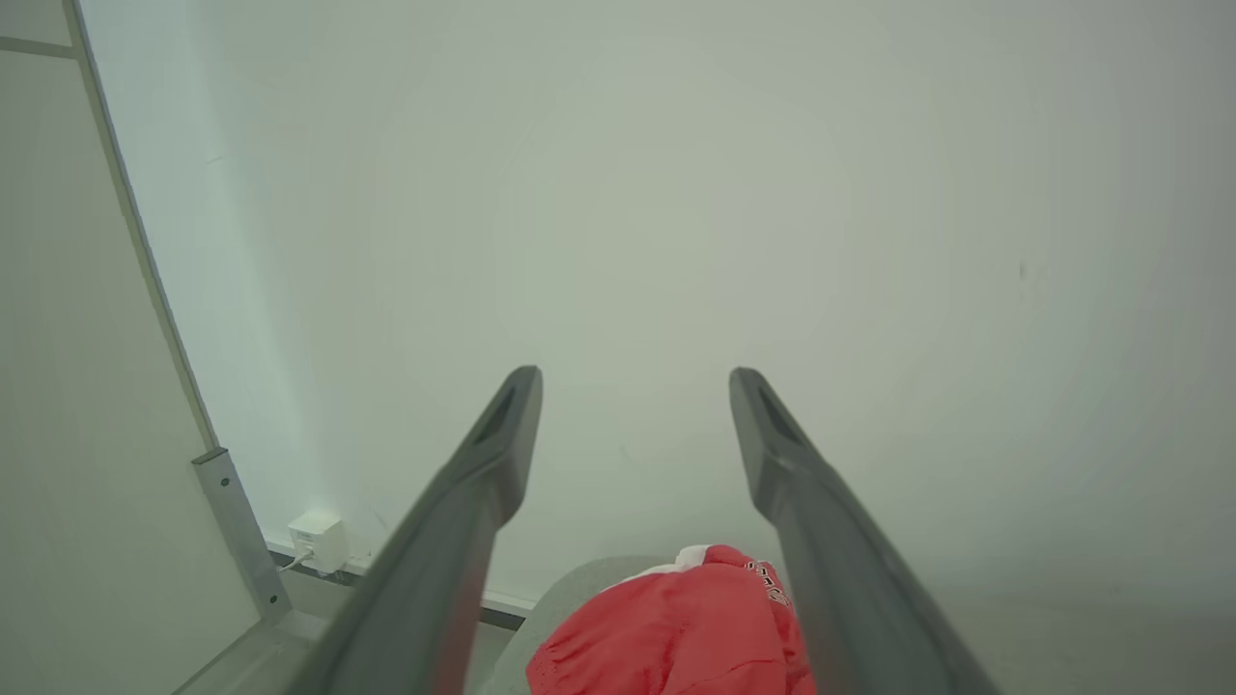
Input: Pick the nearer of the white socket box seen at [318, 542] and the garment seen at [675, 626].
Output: The garment.
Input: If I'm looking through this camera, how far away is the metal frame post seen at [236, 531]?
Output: 67.5 centimetres.
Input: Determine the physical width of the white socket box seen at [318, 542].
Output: 8.3 centimetres.
